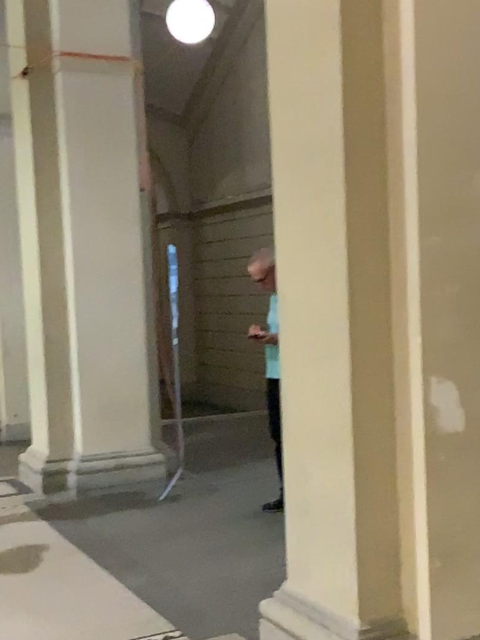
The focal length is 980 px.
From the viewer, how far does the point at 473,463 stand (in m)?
3.43

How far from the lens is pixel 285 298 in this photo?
12.2ft

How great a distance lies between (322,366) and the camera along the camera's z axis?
3555 mm

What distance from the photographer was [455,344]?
11.1 feet

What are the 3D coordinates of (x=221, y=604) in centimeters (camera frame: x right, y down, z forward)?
(-8, 132, 450)

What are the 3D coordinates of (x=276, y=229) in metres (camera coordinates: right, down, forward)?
(0.14, -0.35, 3.82)

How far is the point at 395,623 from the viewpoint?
3.50 m

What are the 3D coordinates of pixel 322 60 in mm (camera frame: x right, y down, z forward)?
(290, -909, 3435)

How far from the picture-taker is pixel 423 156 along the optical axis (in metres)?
3.34

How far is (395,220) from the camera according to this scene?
11.2 ft

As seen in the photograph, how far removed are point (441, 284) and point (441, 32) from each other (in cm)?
86

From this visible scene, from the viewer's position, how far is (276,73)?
3741 mm

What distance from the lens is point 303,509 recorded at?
369 centimetres
